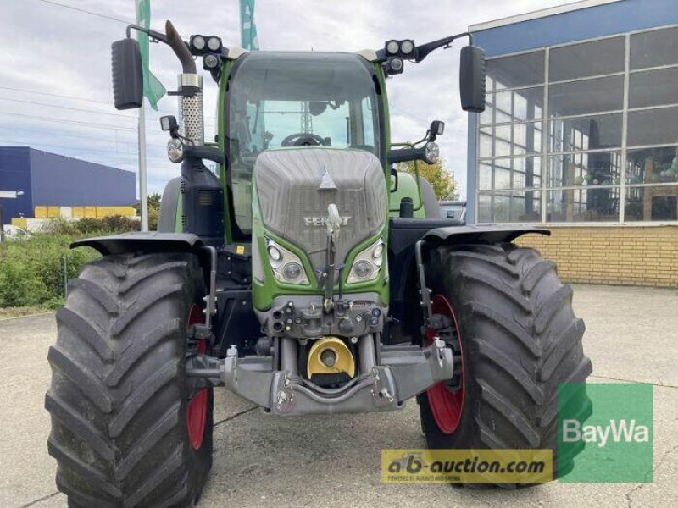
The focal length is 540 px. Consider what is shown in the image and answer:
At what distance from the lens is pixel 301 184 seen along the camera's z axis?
2717mm

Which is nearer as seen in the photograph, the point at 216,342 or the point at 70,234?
the point at 216,342

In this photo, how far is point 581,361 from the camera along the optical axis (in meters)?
2.69

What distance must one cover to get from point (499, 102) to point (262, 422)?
10.8 metres

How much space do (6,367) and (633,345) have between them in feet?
22.3

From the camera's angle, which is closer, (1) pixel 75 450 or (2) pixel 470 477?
(1) pixel 75 450

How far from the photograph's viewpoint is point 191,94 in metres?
3.83

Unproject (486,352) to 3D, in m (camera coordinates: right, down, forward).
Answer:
(0.69, 0.46, 2.55)

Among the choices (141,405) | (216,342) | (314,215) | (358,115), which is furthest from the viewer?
(358,115)

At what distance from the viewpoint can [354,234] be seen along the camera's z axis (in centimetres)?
277

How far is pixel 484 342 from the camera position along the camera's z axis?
2.58 meters

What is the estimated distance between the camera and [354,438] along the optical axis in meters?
3.55

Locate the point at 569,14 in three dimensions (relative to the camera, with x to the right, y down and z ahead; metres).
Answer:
(4.84, -5.02, 11.43)

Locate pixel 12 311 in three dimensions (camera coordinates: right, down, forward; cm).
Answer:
(-528, 94, 881)

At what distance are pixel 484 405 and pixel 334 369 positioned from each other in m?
0.73

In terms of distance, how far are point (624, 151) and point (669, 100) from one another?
1.21 m

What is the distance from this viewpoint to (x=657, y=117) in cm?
1077

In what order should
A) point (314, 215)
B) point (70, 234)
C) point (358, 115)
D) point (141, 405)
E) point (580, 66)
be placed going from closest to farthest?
point (141, 405)
point (314, 215)
point (358, 115)
point (580, 66)
point (70, 234)

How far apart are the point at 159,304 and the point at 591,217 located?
10.8 meters

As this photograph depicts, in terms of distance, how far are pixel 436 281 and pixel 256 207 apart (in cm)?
109

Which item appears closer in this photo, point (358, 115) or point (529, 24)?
point (358, 115)

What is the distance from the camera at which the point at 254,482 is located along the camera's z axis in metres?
2.97

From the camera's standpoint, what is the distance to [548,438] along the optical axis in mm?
2566
